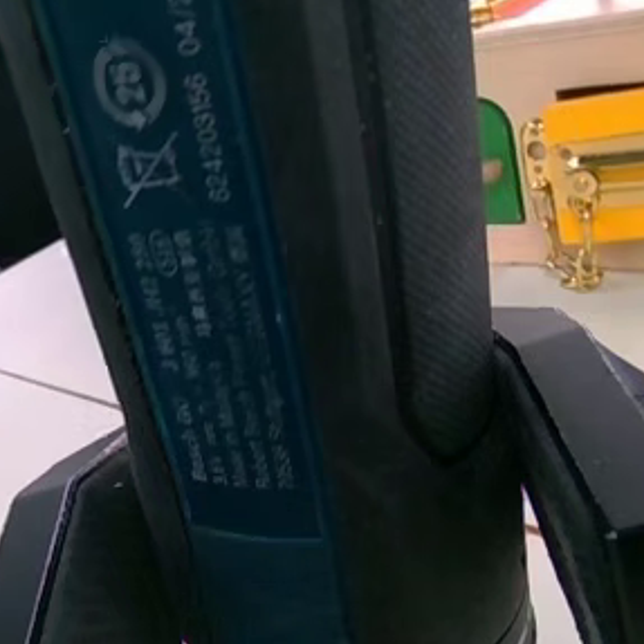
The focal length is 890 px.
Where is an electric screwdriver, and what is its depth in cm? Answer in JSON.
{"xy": [234, 7], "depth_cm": 5.4}
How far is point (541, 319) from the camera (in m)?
0.08
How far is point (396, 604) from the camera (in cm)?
7.3
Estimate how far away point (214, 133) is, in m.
0.06
